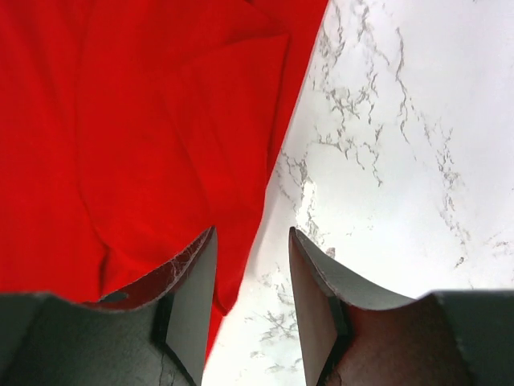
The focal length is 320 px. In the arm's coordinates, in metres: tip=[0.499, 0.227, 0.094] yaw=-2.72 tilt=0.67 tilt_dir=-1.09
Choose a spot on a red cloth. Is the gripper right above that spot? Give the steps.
Red cloth: at (147, 108)
Spot straight below the gripper: (256, 208)
Error right in the picture ≈ -0.067 m
Error up in the picture ≈ 0.064 m
Picture right, in the arm's axes = (cos(yaw), sin(yaw)) = (cos(-2.72), sin(-2.72)) = (-0.912, -0.409)
Picture up, in the arm's axes = (-sin(yaw), cos(yaw)) = (0.409, -0.912)
Move = error right * picture right + error up * picture up = -0.067 * (-0.912, -0.409) + 0.064 * (0.409, -0.912) = (0.087, -0.031) m
New position = tip + move = (0.499, 0.227) + (0.087, -0.031) = (0.586, 0.196) m
Length of the move = sqrt(0.087^2 + (-0.031)^2) = 0.092 m
Lined up (within 0.02 m)? 0.092 >= 0.02, so no
